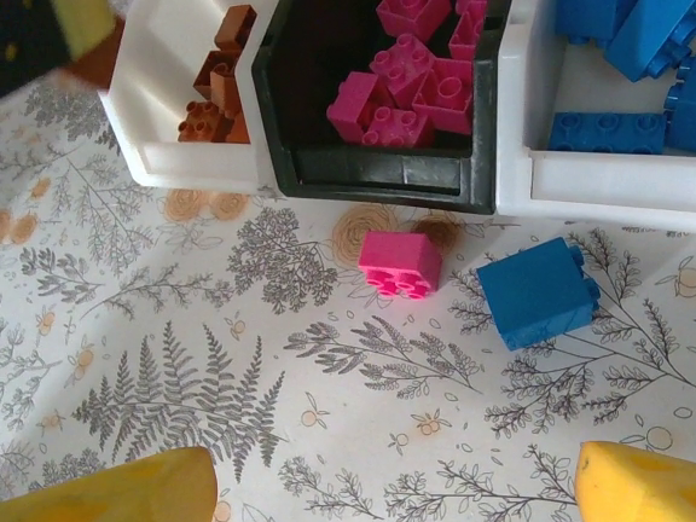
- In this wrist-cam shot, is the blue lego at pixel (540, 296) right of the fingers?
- Yes
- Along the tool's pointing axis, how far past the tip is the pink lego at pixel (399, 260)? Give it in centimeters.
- 13.4 centimeters
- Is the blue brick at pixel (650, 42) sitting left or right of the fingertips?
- Right
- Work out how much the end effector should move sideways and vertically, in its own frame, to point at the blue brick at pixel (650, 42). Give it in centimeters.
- 10.6 centimeters to the right / 8.2 centimeters up
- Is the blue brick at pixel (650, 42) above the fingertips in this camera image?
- Yes
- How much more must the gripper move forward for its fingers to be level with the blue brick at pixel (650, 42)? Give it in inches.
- 5.7 inches
